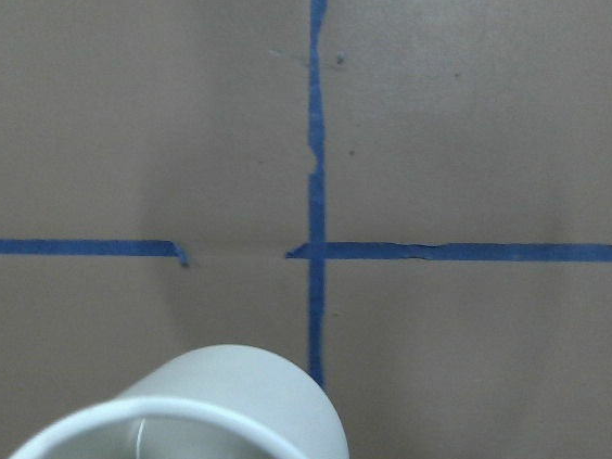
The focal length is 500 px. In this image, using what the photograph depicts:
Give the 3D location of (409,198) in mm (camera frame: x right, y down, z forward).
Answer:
(60, -18, 291)

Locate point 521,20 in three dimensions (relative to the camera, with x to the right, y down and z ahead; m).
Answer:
(0.122, -0.119, 0.287)

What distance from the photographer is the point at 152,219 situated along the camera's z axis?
1.010 feet

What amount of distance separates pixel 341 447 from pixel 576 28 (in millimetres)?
263

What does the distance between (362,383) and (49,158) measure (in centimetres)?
23.8

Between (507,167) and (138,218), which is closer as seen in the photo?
(507,167)

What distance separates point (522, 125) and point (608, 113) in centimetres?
4.6

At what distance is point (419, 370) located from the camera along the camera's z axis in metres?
0.287

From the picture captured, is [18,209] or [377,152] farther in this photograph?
[18,209]

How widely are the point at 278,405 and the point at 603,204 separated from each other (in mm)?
228

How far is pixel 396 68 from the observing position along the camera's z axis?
294 millimetres

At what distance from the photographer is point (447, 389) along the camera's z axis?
285mm

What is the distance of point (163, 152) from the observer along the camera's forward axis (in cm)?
30.8

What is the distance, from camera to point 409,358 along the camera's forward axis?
28.8 centimetres

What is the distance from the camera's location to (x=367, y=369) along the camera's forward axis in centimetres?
29.1

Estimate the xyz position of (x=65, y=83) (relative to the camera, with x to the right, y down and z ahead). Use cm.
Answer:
(-15.1, -9.2, 31.7)

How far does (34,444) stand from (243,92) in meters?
0.226

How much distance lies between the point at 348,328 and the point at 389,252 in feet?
0.165

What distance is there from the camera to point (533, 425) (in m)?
0.279

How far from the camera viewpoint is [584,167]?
11.06 inches

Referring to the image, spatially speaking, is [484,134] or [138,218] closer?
[484,134]
